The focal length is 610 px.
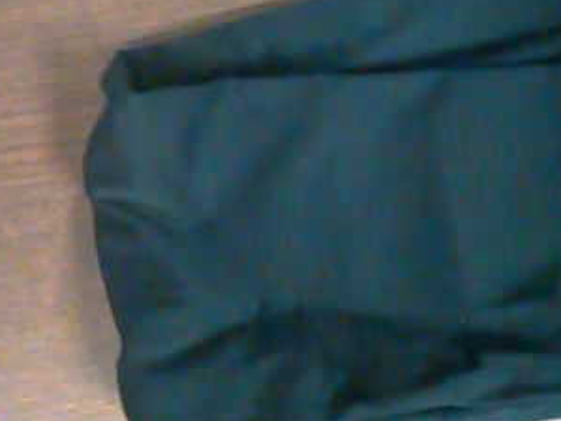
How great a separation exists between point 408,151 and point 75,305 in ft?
0.59

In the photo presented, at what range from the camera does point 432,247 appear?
0.28 meters

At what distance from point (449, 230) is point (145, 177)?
14.3 centimetres

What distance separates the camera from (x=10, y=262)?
0.993ft

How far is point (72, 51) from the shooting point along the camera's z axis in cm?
30.6

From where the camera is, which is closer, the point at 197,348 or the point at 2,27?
the point at 197,348

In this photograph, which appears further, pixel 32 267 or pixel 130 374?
pixel 32 267

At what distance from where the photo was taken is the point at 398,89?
292mm

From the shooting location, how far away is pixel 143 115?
270 mm

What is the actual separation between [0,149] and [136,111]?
0.09m

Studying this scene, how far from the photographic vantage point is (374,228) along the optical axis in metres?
0.29

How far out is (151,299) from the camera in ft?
0.90

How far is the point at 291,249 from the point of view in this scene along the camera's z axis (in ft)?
0.96

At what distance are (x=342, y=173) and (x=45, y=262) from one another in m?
0.15

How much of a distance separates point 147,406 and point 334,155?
0.465 ft

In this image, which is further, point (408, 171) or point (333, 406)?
point (408, 171)

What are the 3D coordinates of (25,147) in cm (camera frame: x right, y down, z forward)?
(-12.8, -3.2, 30.5)

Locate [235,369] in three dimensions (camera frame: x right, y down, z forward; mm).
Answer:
(-20, 69, 269)

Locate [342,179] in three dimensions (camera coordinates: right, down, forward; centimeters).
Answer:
(3.0, -1.5, 29.3)

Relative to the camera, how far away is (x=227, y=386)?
266mm

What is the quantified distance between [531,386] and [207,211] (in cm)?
16.3
